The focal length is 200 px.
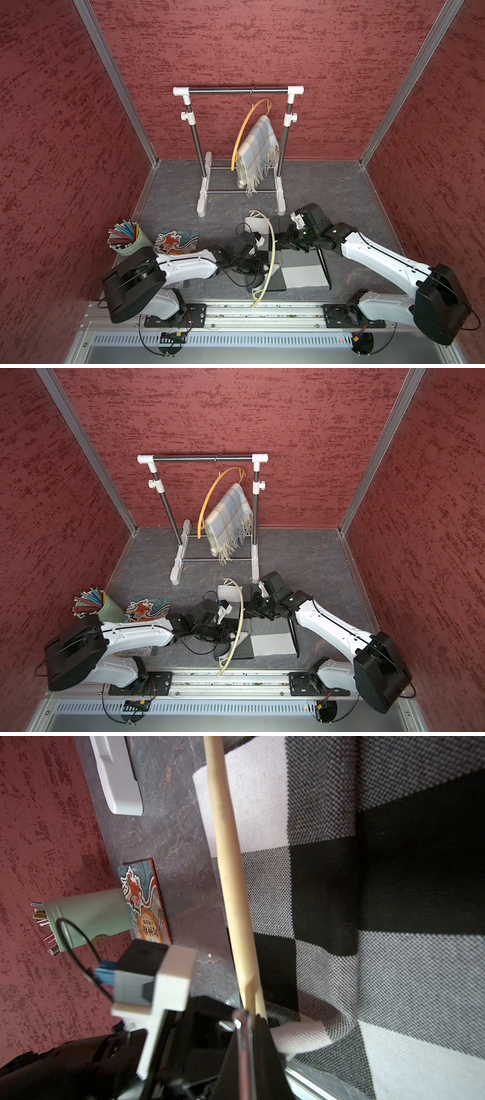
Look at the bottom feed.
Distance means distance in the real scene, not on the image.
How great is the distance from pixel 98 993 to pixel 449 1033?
0.764 m

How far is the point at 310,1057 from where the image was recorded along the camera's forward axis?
0.221m

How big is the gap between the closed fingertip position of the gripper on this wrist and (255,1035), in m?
0.013

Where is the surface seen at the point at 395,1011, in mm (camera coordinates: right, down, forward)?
(112, 63, 145)

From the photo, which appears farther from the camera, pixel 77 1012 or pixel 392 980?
pixel 77 1012

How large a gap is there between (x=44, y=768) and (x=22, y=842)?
181mm

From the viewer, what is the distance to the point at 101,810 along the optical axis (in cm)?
49.6

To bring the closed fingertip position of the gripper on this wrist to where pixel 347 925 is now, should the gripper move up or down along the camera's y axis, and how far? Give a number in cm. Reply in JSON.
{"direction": "up", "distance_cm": 4.5}

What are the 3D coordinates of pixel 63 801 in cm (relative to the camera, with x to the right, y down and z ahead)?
(-46.3, -28.1, 53.9)

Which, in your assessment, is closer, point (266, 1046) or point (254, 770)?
point (266, 1046)

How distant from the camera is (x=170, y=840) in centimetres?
31.0

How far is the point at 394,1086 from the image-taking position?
0.161m

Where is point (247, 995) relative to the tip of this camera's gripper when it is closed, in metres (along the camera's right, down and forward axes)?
(-0.001, -0.013, 0.006)

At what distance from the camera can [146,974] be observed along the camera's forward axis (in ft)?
0.393

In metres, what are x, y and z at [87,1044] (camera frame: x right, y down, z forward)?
(-0.140, 0.106, 0.190)

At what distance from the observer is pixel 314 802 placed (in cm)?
13.0

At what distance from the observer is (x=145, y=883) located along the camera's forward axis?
409 mm

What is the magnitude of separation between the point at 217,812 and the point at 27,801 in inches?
26.23

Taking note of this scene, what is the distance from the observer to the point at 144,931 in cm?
48.7

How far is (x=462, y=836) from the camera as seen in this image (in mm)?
97

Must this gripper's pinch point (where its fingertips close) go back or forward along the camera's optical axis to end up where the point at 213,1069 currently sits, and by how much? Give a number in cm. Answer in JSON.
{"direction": "forward", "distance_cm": 5.3}

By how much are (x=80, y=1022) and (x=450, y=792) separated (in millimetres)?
827

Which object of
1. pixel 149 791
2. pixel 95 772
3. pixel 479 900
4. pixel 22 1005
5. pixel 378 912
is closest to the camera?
pixel 479 900

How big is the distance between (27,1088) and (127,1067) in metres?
0.056

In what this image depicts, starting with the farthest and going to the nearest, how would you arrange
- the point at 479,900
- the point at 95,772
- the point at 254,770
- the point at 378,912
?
the point at 95,772
the point at 254,770
the point at 378,912
the point at 479,900

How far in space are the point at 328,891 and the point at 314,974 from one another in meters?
0.068

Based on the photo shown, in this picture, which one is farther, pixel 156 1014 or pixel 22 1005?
pixel 22 1005
